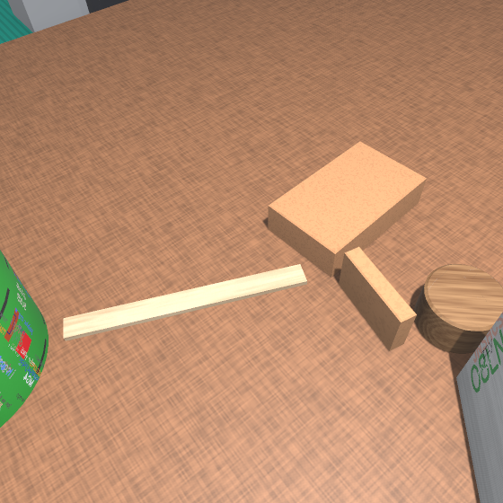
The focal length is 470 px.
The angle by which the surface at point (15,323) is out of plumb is 2 degrees.
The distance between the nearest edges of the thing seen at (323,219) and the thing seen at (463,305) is 0.046 m.
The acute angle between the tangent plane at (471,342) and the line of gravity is 0 degrees.
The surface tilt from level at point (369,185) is 0 degrees.
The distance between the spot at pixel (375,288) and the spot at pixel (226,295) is 0.087 m.
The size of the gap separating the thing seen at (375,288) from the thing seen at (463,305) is 0.012 m.
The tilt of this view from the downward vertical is 39 degrees.
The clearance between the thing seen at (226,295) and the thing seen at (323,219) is 0.008 m.
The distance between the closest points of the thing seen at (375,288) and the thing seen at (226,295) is 0.019 m.
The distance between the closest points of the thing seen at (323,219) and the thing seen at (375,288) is 0.007 m.
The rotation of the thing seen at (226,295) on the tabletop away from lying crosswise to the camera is 14 degrees.
